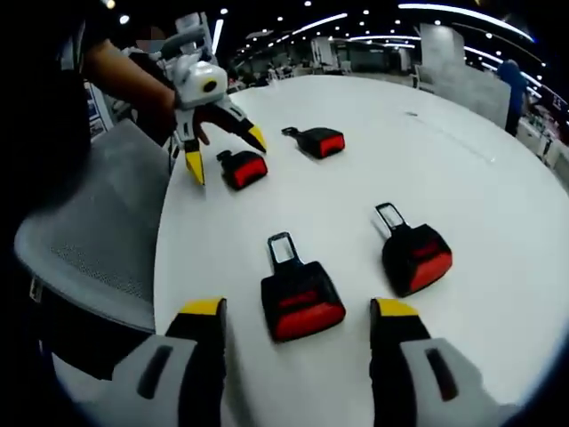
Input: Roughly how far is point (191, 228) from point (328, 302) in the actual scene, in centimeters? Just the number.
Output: 18.4
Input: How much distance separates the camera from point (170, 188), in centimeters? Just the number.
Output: 29.8
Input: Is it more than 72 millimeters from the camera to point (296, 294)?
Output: yes
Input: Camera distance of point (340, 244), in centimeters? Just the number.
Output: 15.7
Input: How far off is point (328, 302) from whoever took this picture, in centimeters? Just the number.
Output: 10.1
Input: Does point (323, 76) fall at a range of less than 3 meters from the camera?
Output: yes
